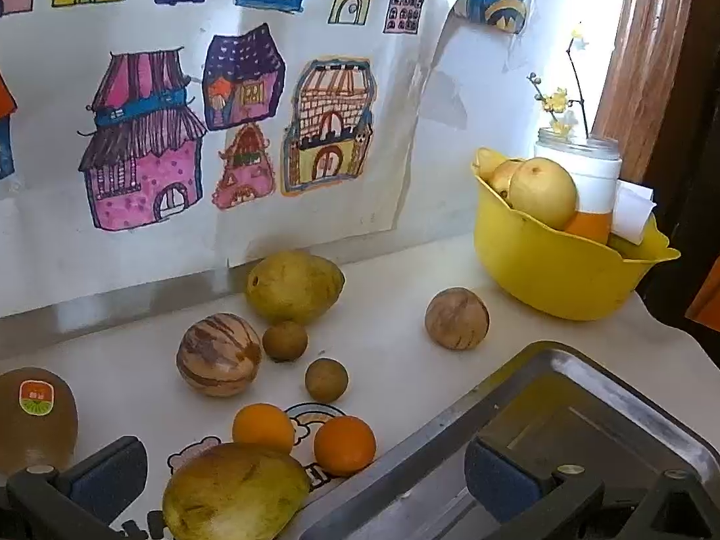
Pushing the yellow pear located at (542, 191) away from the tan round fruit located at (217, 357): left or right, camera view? right
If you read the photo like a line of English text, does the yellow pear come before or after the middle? after
